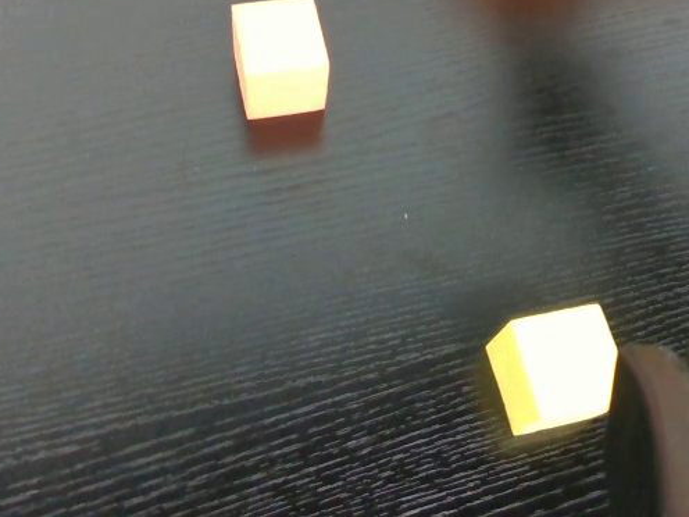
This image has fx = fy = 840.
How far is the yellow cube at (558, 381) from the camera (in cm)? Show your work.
Actual span: about 4.0 cm
Endpoints: (542, 313), (569, 424)
Span in the image = sqrt((569 - 542)^2 + (424 - 313)^2) = 114 px
Distance from the camera = focal length * actual span / span in the image = 840 * 4.0 / 114 = 29.5 cm
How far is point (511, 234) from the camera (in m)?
0.369
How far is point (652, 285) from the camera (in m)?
0.363
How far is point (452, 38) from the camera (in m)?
0.417
